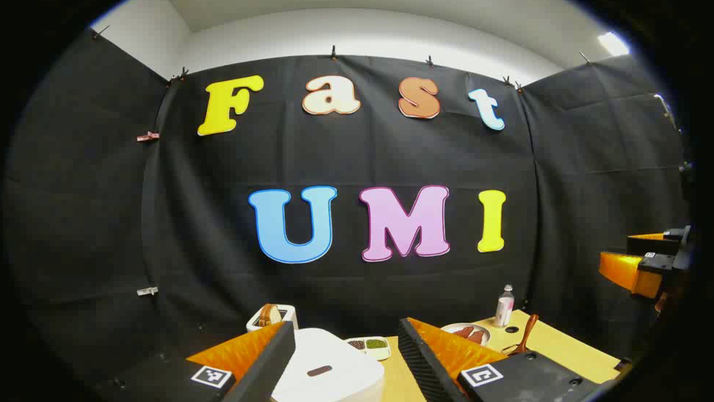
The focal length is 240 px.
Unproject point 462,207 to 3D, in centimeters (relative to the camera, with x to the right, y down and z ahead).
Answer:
(43.3, 2.6, 88.6)

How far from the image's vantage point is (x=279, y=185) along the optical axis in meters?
0.84

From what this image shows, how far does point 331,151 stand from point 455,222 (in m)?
0.58

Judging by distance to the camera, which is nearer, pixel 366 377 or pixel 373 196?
pixel 366 377

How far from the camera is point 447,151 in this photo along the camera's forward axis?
91.2cm

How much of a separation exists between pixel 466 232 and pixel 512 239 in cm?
27.4

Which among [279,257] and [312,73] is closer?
[279,257]

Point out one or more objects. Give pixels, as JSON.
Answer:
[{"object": "rice cooker", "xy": [327, 380]}]

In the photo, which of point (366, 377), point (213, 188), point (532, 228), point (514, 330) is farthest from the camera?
point (532, 228)

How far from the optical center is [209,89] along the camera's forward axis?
857mm

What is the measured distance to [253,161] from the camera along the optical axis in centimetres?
84.4

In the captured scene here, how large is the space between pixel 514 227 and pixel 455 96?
75.0 cm

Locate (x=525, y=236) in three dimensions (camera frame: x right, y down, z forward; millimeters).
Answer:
(814, 173, 896)

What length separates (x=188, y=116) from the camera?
0.83 meters

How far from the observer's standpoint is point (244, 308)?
2.495 feet

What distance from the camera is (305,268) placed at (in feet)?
2.65

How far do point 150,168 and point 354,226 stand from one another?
96.1 centimetres

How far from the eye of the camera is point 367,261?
82.9 centimetres
